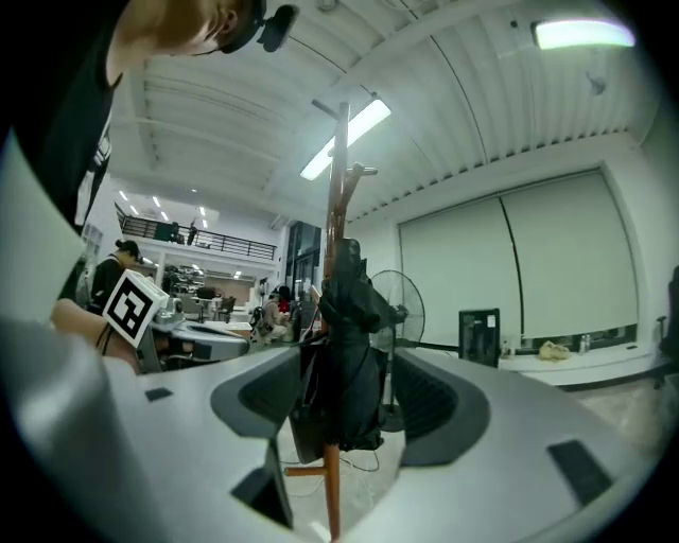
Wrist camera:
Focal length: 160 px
1. What's the camera depth reading for the surface at (286, 178)? Reply in plain English.
Its depth is about 7.0 ft.
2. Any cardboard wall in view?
nope
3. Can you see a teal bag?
nope
4. Find a stand and give the pixel.
(336, 179)
5. How long would a straight line from the surface at (334, 212) to the surface at (295, 215) be? Reply in plain English.
Around 9.5 ft.
